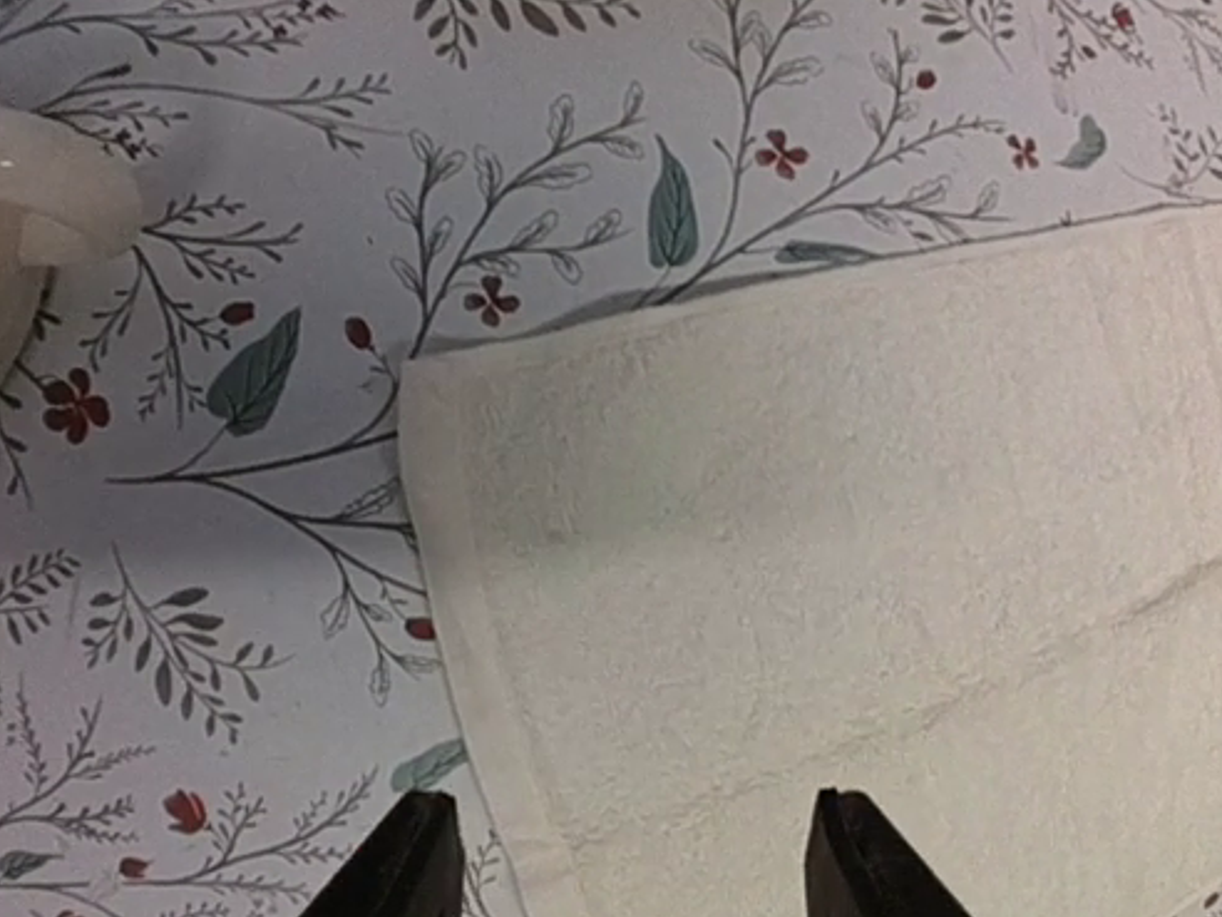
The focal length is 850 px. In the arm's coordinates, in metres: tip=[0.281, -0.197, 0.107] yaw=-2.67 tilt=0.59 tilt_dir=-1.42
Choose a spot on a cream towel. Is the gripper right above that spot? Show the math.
Cream towel: at (1029, 540)
Going straight down, the gripper lands at: (549, 667)
Offset right in the picture ≈ 0.137 m
Offset up in the picture ≈ 0.026 m
Picture right, in the arm's axes = (cos(yaw), sin(yaw)) = (cos(-2.67), sin(-2.67)) = (-0.891, -0.454)
Picture up, in the arm's axes = (-sin(yaw), cos(yaw)) = (0.454, -0.891)
Move = offset right · picture right + offset up · picture up = 0.137 · (-0.891, -0.454) + 0.026 · (0.454, -0.891) = (-0.110, -0.085) m
Target = tip + move = (0.281, -0.197) + (-0.110, -0.085) = (0.171, -0.282) m
Length of the move = √((-0.110)² + (-0.085)²) = 0.139 m
Lined up (within 0.02 m)? 0.139 ≥ 0.02, so no
